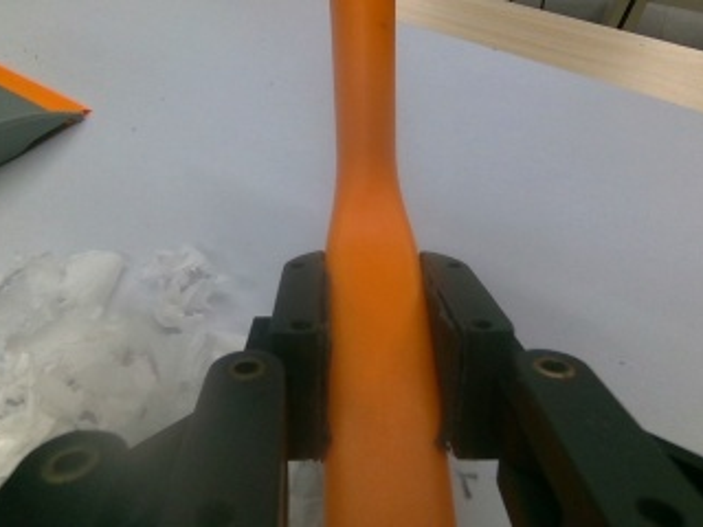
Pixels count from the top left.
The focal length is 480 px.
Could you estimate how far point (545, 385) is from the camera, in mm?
65mm.
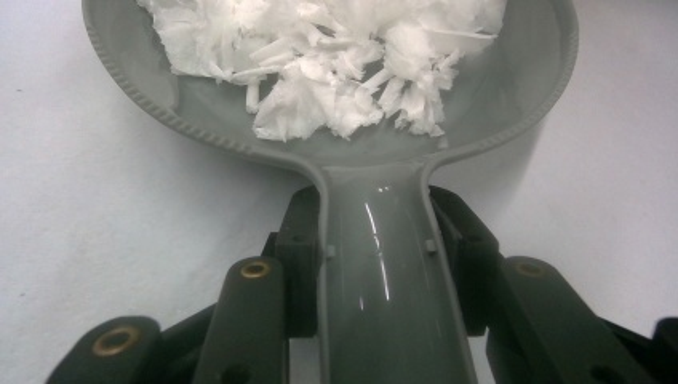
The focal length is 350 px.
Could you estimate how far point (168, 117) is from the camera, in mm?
80mm.
